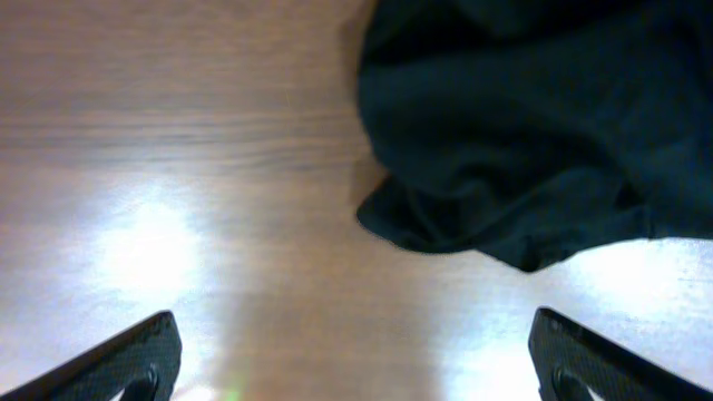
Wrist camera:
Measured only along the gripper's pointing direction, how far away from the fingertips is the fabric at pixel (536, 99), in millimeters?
114 millimeters.

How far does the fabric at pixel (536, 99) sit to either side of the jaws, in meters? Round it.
Right: 0.09 meters.

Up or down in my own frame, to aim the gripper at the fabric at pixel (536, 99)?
Up.

